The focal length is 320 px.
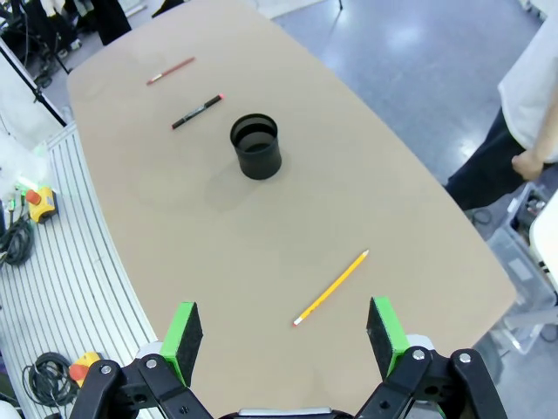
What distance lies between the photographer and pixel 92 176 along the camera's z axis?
0.636 meters

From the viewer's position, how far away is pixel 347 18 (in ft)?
6.914

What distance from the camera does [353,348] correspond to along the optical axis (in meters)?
0.482

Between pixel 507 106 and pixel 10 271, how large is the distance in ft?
5.193

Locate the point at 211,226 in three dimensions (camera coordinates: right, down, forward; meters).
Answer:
(-0.125, 0.016, 0.574)

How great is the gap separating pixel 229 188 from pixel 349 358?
0.374 m

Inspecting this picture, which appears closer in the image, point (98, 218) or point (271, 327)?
point (271, 327)

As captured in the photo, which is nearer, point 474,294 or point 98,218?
point 474,294

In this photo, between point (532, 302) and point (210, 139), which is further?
point (532, 302)

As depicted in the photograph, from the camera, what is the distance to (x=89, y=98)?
72.8cm

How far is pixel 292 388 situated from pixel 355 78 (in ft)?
6.231

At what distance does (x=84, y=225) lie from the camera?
29.36 inches

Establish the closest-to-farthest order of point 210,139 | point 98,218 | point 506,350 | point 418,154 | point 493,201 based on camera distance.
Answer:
1. point 210,139
2. point 98,218
3. point 493,201
4. point 506,350
5. point 418,154

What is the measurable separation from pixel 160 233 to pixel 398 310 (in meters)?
0.453

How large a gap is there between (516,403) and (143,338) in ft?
5.852

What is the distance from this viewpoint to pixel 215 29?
0.774 meters

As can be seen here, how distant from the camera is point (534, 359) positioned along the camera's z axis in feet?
3.864

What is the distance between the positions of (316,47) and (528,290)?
2.043 metres

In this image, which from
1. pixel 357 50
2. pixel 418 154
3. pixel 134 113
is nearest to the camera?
pixel 134 113

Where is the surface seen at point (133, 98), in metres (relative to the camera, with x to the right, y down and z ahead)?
(-0.369, -0.303, 0.706)

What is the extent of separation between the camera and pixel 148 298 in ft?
1.754

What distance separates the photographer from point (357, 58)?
6.356ft

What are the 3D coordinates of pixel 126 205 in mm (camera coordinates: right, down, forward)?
(-315, -25, 603)
